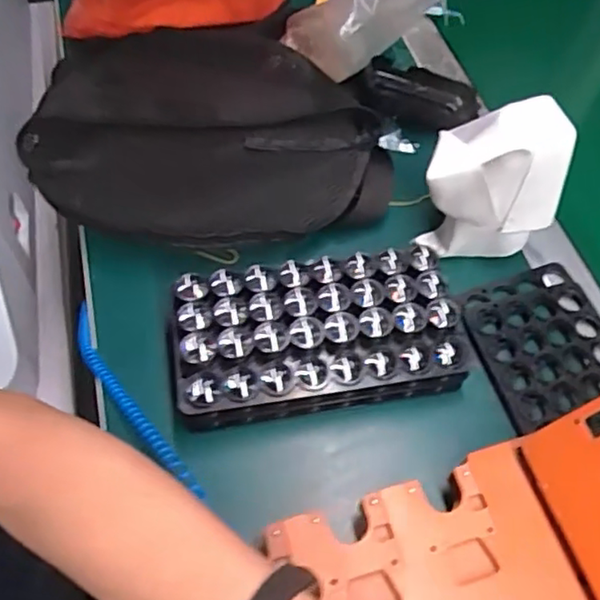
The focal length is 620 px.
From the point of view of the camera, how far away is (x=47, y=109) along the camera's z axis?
0.535 m

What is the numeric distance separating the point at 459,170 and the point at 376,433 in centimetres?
19.1

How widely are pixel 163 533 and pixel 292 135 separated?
12.81 inches

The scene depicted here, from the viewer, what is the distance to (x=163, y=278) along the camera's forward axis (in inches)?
18.17

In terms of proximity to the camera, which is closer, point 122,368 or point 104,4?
point 122,368

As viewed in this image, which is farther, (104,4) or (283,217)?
(104,4)

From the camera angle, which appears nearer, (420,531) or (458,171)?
(420,531)

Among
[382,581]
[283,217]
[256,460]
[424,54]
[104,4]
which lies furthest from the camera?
[424,54]

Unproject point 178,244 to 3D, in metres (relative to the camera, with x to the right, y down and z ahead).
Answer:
(-0.091, -0.041, 0.468)

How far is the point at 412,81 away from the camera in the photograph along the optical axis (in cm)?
57.8

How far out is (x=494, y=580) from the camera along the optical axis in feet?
1.148

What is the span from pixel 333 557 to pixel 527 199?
27.9 cm

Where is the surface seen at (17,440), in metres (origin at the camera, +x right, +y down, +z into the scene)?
(-0.147, 0.073, 0.331)

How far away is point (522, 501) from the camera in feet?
1.228

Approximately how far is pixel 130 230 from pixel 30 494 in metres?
0.208

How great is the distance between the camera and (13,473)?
0.324 m

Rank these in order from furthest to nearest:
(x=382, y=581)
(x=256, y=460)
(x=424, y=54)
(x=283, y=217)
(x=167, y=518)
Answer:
(x=424, y=54)
(x=283, y=217)
(x=256, y=460)
(x=382, y=581)
(x=167, y=518)

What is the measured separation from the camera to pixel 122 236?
472 mm

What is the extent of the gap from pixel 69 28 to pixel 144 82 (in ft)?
0.380

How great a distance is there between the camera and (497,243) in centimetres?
48.0

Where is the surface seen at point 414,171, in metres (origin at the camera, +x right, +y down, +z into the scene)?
(0.103, -0.116, 0.558)

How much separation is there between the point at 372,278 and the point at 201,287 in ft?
0.387

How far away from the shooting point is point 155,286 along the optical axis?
1.510 feet
